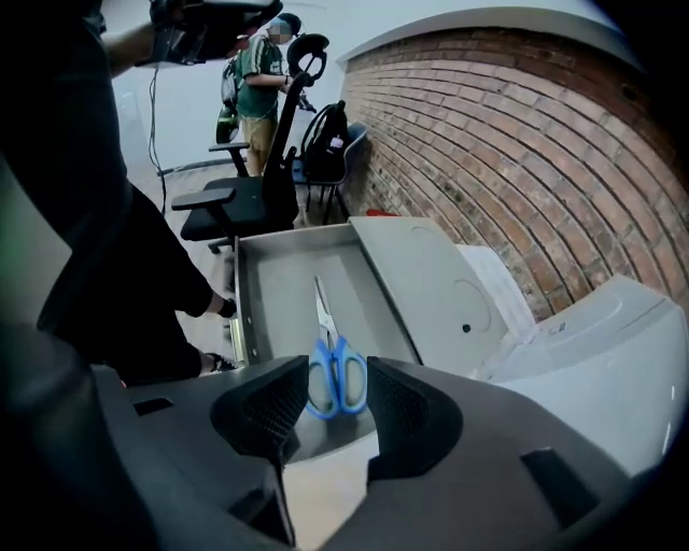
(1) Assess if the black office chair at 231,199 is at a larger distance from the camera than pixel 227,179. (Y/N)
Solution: N.
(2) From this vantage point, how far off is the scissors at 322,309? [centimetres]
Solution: 19 cm.
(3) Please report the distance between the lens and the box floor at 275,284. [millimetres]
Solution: 196 mm.
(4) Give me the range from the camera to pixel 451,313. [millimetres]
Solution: 173 mm.
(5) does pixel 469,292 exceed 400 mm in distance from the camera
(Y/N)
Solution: N.
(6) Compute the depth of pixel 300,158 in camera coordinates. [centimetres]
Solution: 106 cm.
